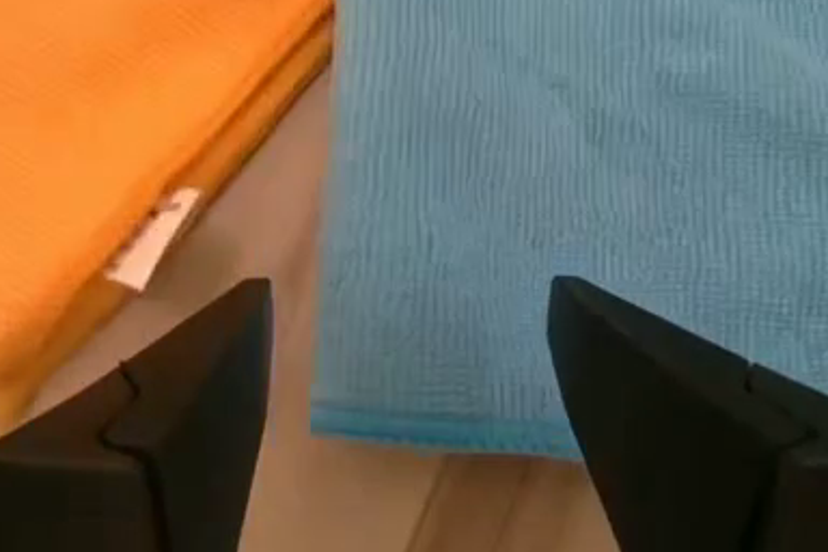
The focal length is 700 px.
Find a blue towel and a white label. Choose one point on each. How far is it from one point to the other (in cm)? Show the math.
Blue towel: at (669, 106), depth ≈ 15.5 cm
White label: at (132, 268), depth ≈ 13.7 cm
Gap in the image plane ≈ 11.9 cm
Depth gap = 15.5 − 13.7 = 1.8 cm
Straight-line distance = √(gap in the image plane² + depth gap²) = √(11.9² + 1.8²) = 12.0 cm
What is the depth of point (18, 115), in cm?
14.6
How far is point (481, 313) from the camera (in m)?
0.141
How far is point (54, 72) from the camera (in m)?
0.149
